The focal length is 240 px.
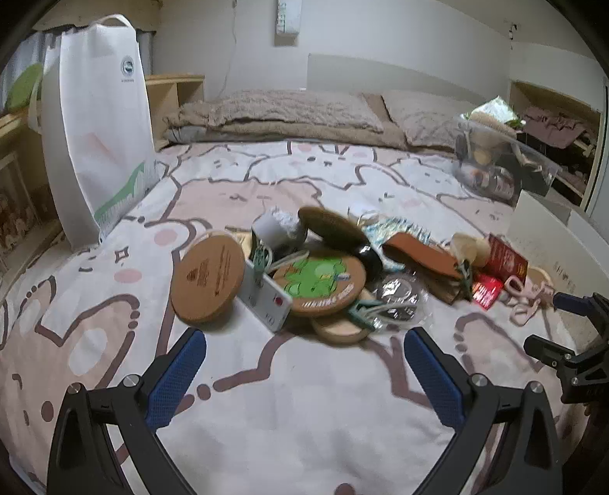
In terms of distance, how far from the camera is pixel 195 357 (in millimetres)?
92

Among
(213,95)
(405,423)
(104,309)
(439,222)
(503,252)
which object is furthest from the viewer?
(213,95)

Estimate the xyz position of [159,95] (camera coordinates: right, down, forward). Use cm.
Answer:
(-61.2, -66.1, 72.2)

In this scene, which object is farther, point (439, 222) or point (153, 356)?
point (439, 222)

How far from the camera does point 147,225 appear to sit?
1.086 feet

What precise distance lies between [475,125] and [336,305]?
0.648 m

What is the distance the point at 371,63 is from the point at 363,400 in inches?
55.21

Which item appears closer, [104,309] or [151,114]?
[104,309]

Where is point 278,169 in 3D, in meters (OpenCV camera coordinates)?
(-0.063, -0.190, 0.561)

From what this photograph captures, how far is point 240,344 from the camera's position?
7.68 inches

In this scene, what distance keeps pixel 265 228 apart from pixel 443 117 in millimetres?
1024

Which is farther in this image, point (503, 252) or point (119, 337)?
point (503, 252)

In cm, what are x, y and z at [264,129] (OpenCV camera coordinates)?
(-14.1, -42.4, 77.4)

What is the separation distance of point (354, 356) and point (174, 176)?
55.6 centimetres

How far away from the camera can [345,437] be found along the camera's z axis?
5.11 inches

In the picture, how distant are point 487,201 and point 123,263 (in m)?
0.828

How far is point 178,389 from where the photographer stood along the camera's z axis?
72mm

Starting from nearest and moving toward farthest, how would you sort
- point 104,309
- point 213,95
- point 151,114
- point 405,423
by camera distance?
point 405,423
point 104,309
point 151,114
point 213,95

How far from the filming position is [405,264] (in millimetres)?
265

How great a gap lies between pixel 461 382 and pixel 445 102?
4.394 ft

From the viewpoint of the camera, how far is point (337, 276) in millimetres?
233

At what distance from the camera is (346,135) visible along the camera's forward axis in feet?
2.641

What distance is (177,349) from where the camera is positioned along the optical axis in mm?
83
